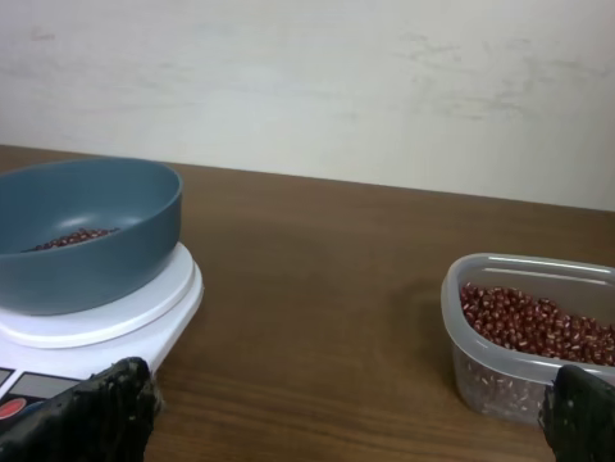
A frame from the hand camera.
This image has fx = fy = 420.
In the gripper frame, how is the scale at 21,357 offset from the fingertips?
225 millimetres left, 122 millimetres down, 143 millimetres forward
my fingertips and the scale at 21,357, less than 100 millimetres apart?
no
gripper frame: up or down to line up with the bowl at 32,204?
down
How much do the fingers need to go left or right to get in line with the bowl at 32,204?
282 millimetres left
